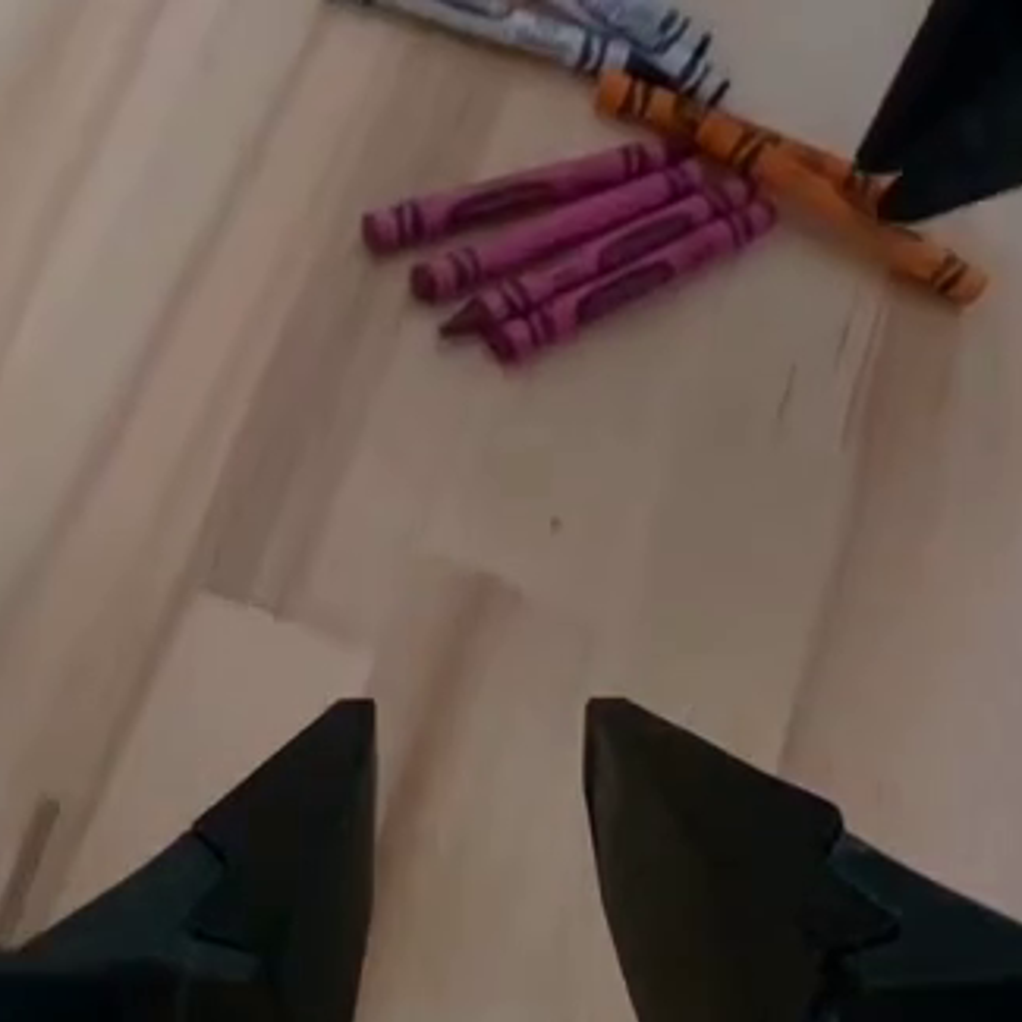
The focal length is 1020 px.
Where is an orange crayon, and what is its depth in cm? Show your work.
Location: (834, 193)
Edge pixels: (611, 73), (985, 280)
Span in pixels = sqrt((985 - 611)^2 + (280 - 73)^2) = 427 px
True span ≈ 10.9 cm
Depth = focal length * true span / span in pixels = 1020 * 10.9 / 427 = 26.0 cm
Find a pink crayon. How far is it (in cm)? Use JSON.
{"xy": [548, 187], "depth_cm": 24.8}
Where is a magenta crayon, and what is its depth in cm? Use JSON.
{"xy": [570, 312], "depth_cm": 23.8}
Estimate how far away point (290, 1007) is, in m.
0.06
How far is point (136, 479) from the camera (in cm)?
22.3
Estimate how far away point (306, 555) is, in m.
0.22
